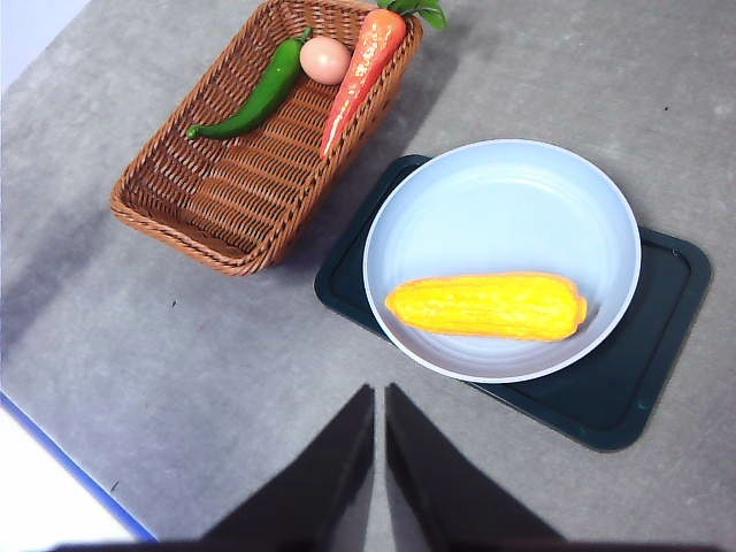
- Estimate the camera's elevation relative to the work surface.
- 0.375 meters.
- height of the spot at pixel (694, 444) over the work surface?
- 0.000 meters.
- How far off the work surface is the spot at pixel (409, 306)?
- 0.042 meters.
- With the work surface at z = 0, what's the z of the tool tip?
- 0.256 meters.
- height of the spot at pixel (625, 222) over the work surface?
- 0.030 meters.
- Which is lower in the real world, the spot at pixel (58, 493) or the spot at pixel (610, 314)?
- The spot at pixel (58, 493).
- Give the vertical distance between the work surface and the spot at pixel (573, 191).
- 0.018 meters.
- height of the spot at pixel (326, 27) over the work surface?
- 0.040 meters.
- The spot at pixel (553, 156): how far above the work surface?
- 0.029 meters.
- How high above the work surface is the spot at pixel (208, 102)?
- 0.052 meters.
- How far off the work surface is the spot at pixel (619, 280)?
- 0.022 meters.
